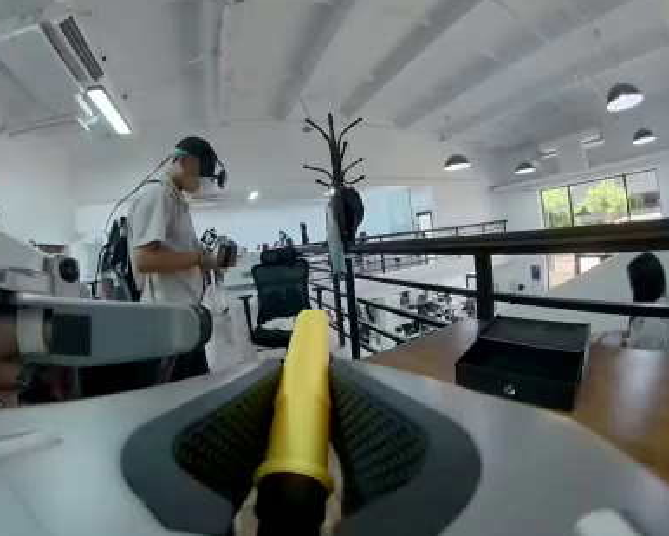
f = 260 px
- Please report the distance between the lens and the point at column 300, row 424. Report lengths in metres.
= 0.09
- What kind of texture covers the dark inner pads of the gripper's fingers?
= A grid of small raised bumps
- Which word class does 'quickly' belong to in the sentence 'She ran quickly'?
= Adverb
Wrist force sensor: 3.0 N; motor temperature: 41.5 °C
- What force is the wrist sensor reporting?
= 3.0 N
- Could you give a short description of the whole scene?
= A gripper holds a yellow object with a black end inside a bright, white-walled room with a high ceiling and hanging lamps. On the left a person in a headset and pale shirt stands holding a device, near an office chair and a coat stand. To the right, a black box sits on a wooden surface by a dark railing, with a window beyond.
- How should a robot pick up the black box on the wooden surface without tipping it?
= Grip it by opposite sides and lift it level
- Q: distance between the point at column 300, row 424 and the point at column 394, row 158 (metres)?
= 5.36
